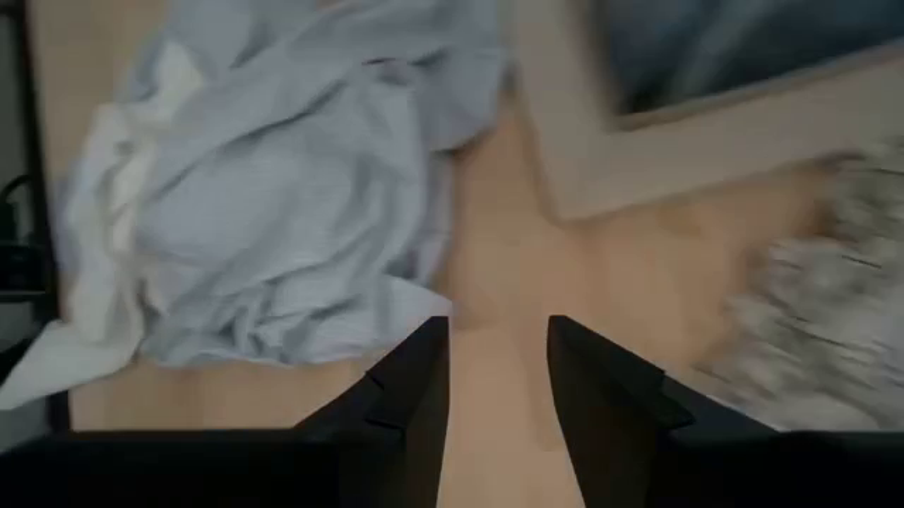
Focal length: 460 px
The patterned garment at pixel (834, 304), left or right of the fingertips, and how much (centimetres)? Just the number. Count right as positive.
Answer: +24.2
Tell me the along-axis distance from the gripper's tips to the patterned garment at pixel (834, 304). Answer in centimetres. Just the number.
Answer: 17.5
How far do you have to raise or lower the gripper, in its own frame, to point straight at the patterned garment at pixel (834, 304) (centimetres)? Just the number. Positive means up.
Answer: -8.0
